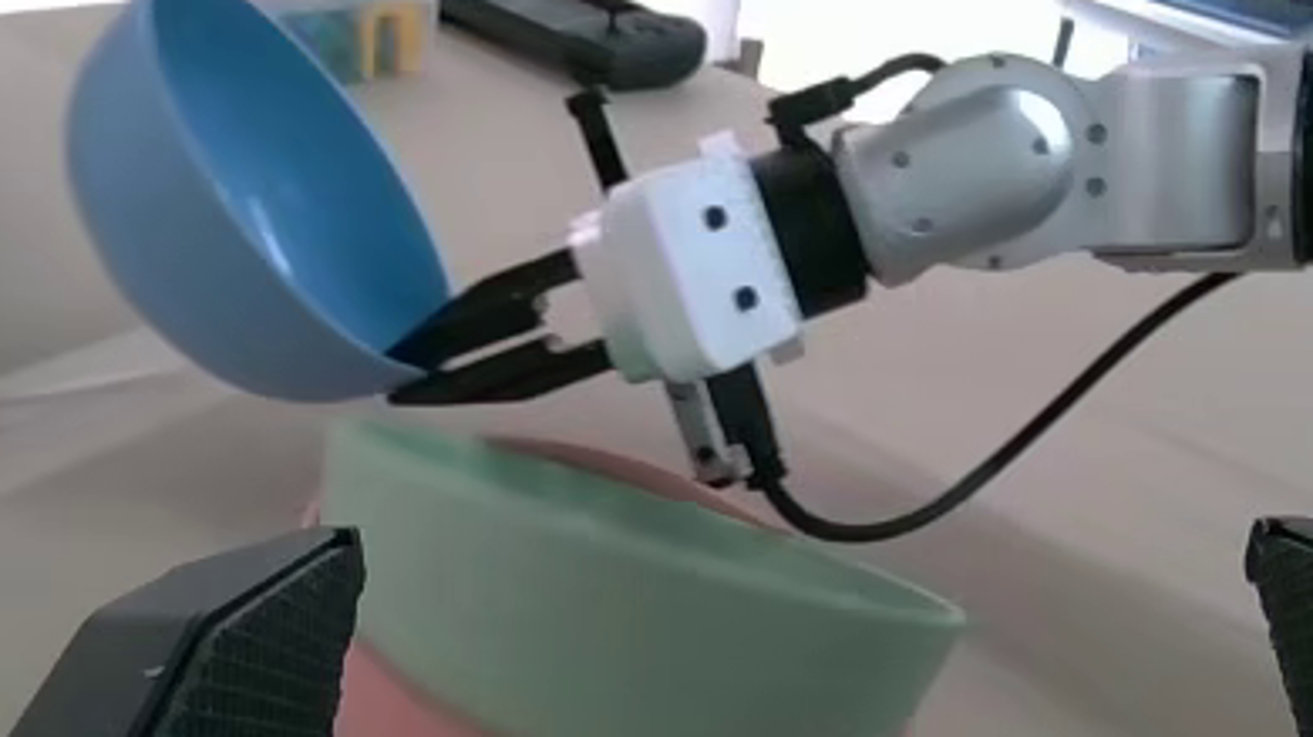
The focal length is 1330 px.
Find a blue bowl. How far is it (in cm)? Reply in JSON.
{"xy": [220, 264], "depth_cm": 32.5}
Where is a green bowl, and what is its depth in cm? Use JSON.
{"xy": [654, 641], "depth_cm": 22.4}
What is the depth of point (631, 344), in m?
0.340
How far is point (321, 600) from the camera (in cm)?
9.4
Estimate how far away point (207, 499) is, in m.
0.381
